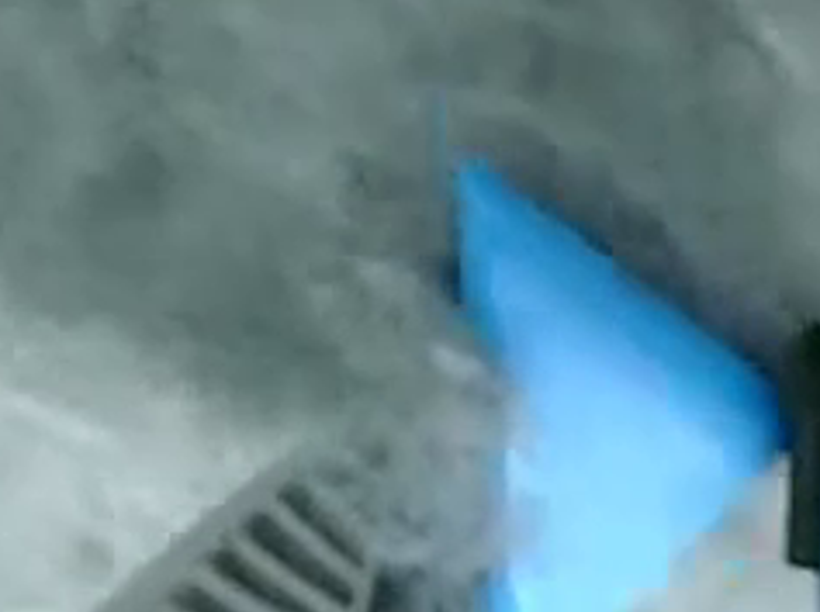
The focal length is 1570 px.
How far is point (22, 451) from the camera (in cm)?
11.1
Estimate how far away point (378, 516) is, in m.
0.103
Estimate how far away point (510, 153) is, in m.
0.104
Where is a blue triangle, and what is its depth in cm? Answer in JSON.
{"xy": [600, 409], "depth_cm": 10.3}
